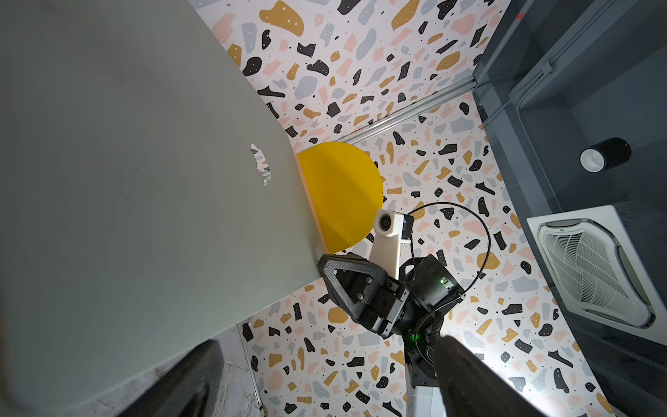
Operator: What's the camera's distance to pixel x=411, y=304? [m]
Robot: About 0.336 m.
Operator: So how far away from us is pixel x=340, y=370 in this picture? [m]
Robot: About 0.738 m.
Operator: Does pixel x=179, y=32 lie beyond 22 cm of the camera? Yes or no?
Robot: No.
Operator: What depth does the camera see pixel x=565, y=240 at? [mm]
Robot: About 1811 mm.
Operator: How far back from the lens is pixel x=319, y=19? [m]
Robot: About 0.367 m.
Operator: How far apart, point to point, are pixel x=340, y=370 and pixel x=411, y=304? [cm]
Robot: About 52.9 cm.
